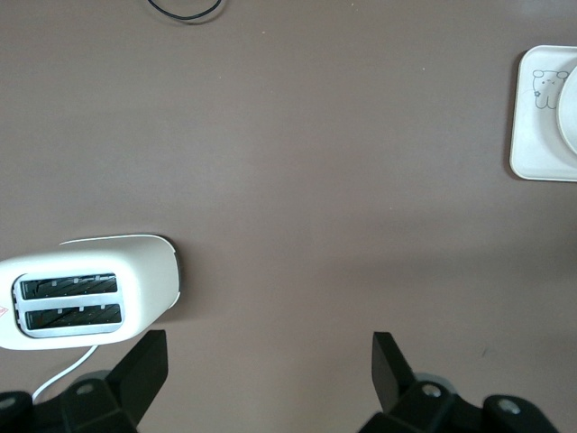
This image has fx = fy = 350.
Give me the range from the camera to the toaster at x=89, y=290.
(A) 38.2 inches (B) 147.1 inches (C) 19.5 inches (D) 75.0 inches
C
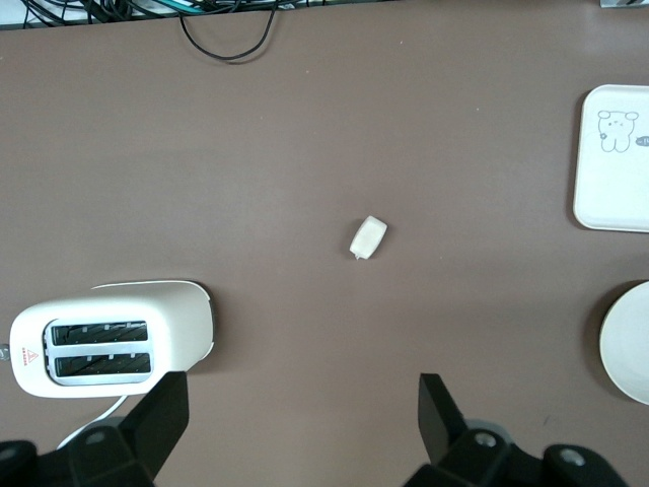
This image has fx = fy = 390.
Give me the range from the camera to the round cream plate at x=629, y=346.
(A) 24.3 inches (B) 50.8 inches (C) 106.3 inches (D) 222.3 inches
A
